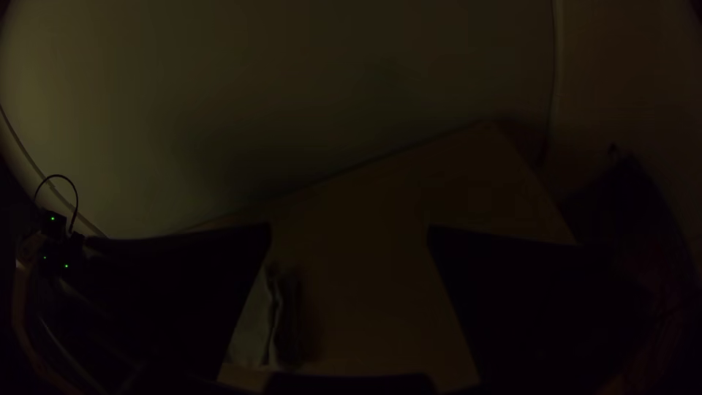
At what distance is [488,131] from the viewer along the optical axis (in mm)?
471

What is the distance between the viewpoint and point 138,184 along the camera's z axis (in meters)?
0.548

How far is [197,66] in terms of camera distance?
37.8cm

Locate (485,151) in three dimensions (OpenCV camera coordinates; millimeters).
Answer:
(267, -31, 444)

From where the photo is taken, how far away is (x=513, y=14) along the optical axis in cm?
36.4

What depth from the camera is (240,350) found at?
34.2 centimetres

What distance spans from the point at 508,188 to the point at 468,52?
273 mm

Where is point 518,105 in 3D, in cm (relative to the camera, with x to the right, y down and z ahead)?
(42.6, -15.5, 51.9)

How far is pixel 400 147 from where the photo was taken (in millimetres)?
563

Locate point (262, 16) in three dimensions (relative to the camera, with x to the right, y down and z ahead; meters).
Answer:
(-0.144, -0.248, 0.342)

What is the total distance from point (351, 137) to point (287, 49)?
227 mm

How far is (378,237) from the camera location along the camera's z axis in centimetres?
42.0

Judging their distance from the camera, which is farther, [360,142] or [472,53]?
[360,142]

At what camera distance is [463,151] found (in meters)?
0.466

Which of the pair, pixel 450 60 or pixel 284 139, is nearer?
pixel 450 60

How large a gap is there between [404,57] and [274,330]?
53.5cm

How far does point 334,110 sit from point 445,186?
25.5cm

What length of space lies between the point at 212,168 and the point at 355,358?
0.504m

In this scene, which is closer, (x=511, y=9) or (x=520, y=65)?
(x=511, y=9)

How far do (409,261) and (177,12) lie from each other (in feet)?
1.898

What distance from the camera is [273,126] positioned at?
49.0 centimetres
